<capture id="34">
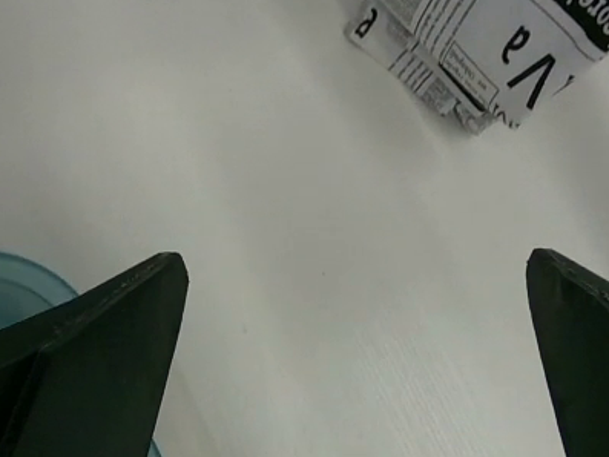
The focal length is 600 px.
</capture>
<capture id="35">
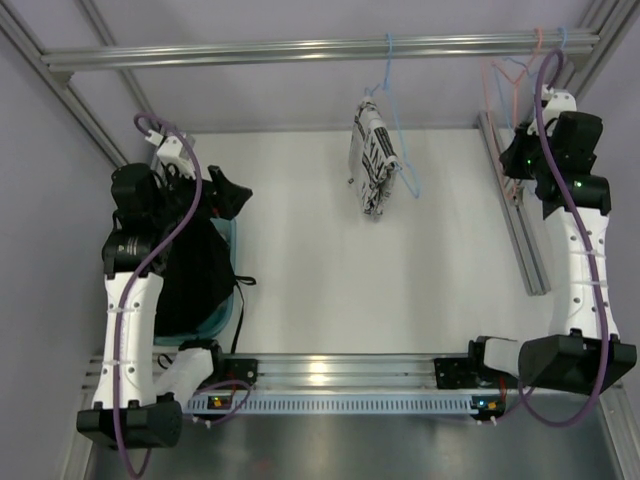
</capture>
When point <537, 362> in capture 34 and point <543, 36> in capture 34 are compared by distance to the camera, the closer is point <543, 36> in capture 34.
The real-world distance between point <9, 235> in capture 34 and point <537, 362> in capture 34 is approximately 430 mm.
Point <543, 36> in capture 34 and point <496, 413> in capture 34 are 298 mm apart.
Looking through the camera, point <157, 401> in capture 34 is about 135 mm away.
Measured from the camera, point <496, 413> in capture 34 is 487 mm away.
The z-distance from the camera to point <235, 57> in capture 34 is 535 mm.
